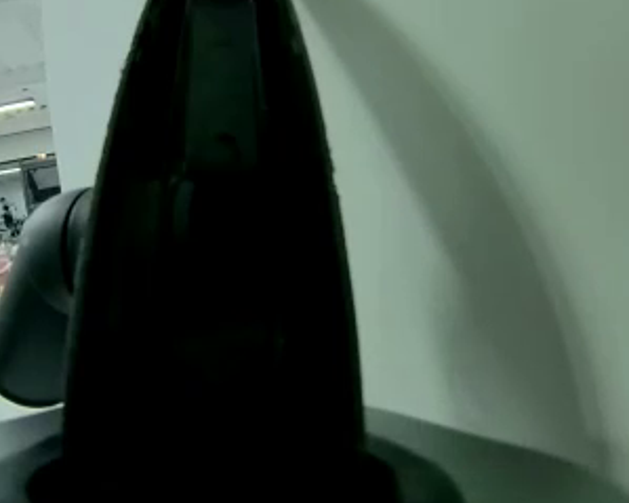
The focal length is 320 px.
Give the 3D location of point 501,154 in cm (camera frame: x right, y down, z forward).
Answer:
(4.7, -2.2, 7.5)

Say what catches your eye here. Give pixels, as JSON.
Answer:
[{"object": "nozzle", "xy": [215, 240]}]

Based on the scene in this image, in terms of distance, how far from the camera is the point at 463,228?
0.299ft

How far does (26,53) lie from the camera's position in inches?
87.75

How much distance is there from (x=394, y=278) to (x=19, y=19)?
374.5 cm

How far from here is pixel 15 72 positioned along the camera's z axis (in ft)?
8.16

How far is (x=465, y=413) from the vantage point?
10.0 cm

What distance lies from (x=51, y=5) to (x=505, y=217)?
0.58 m

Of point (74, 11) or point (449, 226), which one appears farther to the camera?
point (74, 11)

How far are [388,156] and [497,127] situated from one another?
0.04 meters

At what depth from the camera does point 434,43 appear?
0.260ft

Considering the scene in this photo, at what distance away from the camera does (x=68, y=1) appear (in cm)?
29.1

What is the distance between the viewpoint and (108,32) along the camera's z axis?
1.095ft

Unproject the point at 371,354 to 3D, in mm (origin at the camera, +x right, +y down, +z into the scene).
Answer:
(26, 45, 142)

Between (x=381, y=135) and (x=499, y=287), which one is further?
(x=381, y=135)

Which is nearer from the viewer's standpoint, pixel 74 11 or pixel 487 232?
pixel 487 232

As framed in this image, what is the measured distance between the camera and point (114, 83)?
0.35 metres

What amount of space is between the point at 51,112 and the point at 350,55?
0.45m
